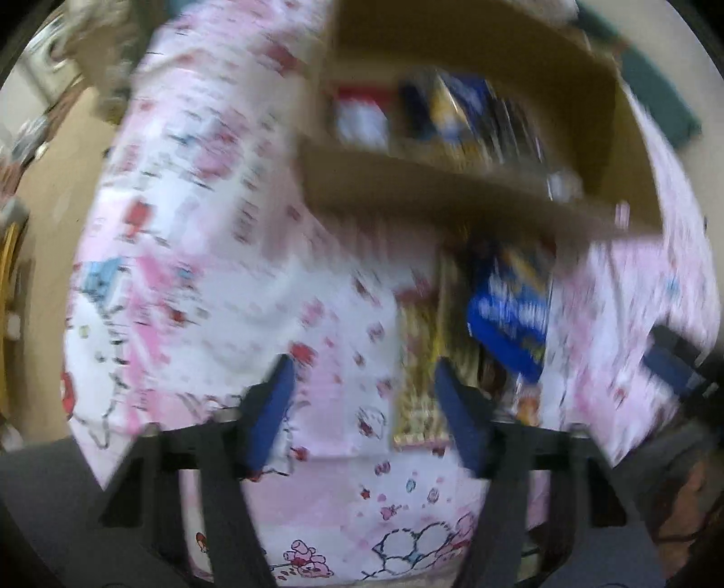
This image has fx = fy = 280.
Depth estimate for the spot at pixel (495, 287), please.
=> 0.13 m
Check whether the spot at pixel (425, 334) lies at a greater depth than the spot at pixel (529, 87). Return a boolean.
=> false
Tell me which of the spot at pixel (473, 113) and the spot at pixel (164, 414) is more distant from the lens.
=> the spot at pixel (473, 113)
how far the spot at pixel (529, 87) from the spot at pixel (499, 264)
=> 0.23 m
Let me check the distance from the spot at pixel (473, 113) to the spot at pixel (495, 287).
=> 0.13 m
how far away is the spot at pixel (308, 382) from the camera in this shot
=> 0.15 m
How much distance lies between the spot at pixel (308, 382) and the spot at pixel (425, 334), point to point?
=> 0.07 m
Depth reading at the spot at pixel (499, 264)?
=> 0.14 m
